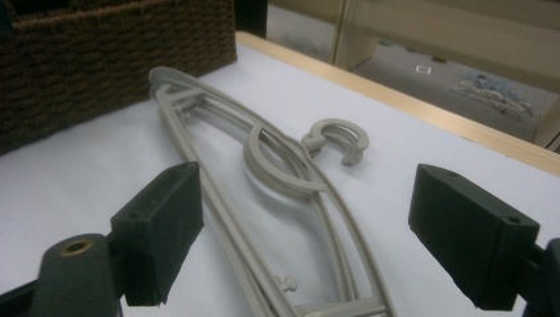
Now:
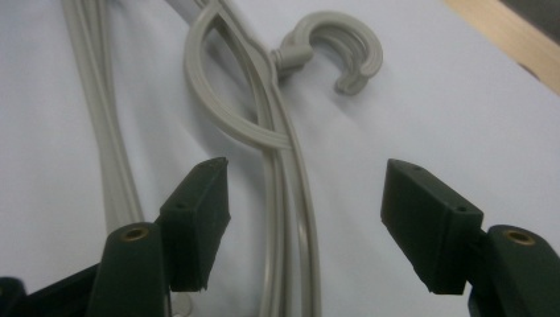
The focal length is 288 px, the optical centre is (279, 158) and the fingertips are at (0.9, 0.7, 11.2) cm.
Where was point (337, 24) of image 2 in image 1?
[335, 125]
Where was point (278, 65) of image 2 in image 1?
[307, 147]
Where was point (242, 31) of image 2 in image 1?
[279, 134]
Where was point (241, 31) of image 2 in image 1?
[278, 134]
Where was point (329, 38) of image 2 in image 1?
[331, 135]
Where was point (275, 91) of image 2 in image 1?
[310, 160]
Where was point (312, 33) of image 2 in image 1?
[321, 131]
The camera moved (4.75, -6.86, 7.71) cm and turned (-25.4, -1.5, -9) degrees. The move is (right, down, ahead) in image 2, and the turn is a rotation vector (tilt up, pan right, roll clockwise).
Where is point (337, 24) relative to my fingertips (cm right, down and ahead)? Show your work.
Same point in image 1: (335, 125)
Lens distortion: small
Corrected for the turn = (335, 125) rotated by (25.4, 1.5, 9) degrees = (369, -9)
Parallax in y = -9 - 24 = -33 px
Pixels from centre = -9 - 158 = -167 px
Depth = (focal length * move down - pixels from centre * move ahead) / parallax = (288 * (-6.86) - (-167) * 7.71) / (-33) = (-1975.68 - (-1287.57)) / (-33) = -688.11 / (-33) = 20.9 cm
Right of the camera = (x - centre x) * depth / focal length = (337 - 279) * 20.9 / 288 = 4.2 cm
Down from the camera = (y - centre y) * depth / focal length = (24 - 158) * 20.9 / 288 = -9.7 cm
From the fingertips = (right, down, depth) - fingertips = (4.2, -9.7, 20.9) - (0.9, 0.7, 11.2) = (3.3, -10.4, 9.7) cm
Would closing now pinch that exact spot? no
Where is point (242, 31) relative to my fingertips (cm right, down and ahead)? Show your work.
Same point in image 1: (279, 134)
Lens distortion: small
Corrected for the turn = (279, 134) rotated by (25.4, 1.5, 9) degrees = (303, -8)
Parallax in x = 303 - 242 = 61 px
Pixels from centre = 303 - 279 = 24 px
Depth = (focal length * move right - pixels from centre * move ahead) / parallax = (288 * 4.75 - 24 * 7.71) / 61 = (1368 - 185.04) / 61 = 1182.96 / 61 = 19.4 cm
Right of the camera = (x - centre x) * depth / focal length = (242 - 279) * 19.4 / 288 = -2.5 cm
Down from the camera = (y - centre y) * depth / focal length = (31 - 158) * 19.4 / 288 = -8.6 cm
From the fingertips = (right, down, depth) - fingertips = (-2.5, -8.6, 19.4) - (0.9, 0.7, 11.2) = (-3.4, -9.3, 8.2) cm
Would closing now pinch that exact spot? no
